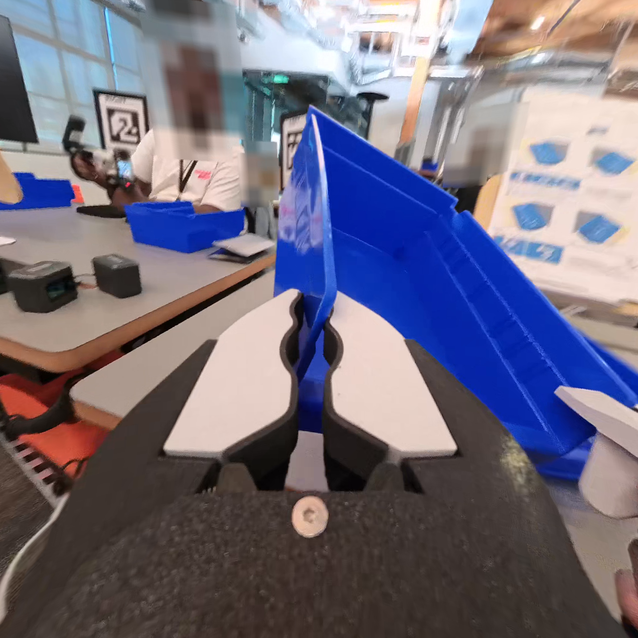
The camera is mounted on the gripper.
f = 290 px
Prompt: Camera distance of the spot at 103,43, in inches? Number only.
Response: 163.8

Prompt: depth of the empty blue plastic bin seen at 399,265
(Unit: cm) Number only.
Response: 38.4

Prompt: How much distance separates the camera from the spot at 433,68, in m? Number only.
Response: 4.453

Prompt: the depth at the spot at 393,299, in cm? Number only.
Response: 31.5

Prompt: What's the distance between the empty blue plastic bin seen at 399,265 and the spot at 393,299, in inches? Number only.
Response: 3.5

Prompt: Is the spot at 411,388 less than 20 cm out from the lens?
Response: Yes.

